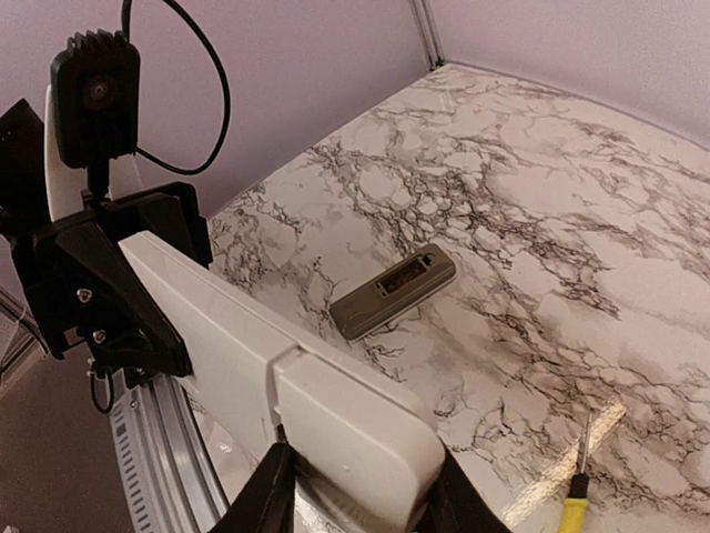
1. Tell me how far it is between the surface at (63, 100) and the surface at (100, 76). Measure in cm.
1.7cm
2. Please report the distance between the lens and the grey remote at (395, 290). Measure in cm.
36.9cm
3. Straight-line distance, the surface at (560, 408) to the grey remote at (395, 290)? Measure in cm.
18.9cm
